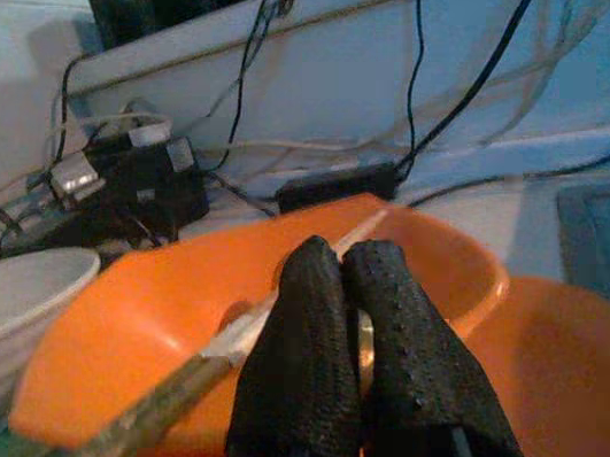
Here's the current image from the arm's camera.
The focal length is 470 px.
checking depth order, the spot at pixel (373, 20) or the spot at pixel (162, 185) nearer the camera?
the spot at pixel (373, 20)

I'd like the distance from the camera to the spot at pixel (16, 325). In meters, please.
0.215 m

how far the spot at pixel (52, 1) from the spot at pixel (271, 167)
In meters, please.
0.441 m

